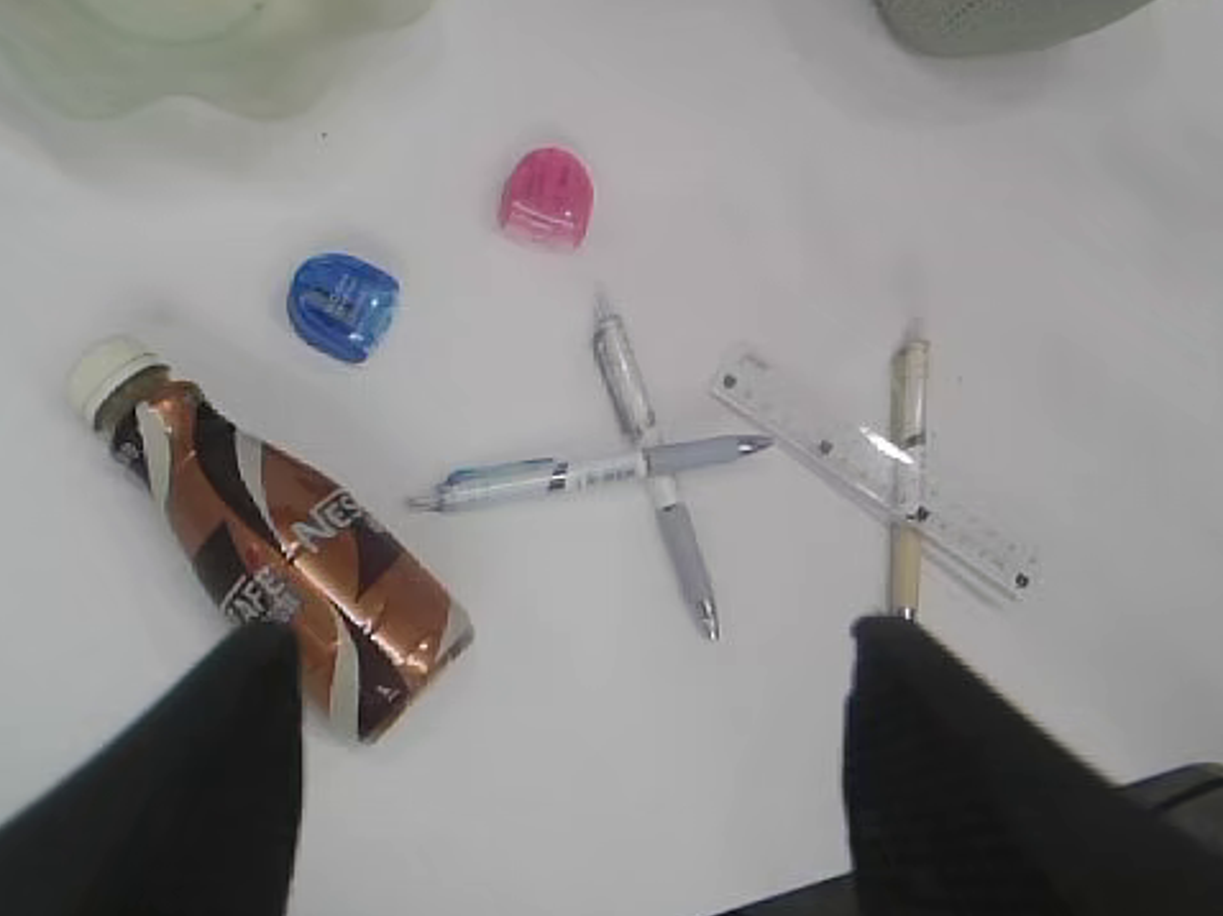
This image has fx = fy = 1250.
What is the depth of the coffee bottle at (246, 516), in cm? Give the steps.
Actual size: about 16.4 cm
Edges: (86, 356), (423, 693)
Size in the image = sqrt((423 - 86)^2 + (693 - 356)^2) = 477 px
Depth = focal length * actual size / size in the image = 1250 * 16.4 / 477 = 43.0 cm
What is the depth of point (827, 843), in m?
0.498
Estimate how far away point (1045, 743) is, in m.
0.094
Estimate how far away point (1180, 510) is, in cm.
59.4
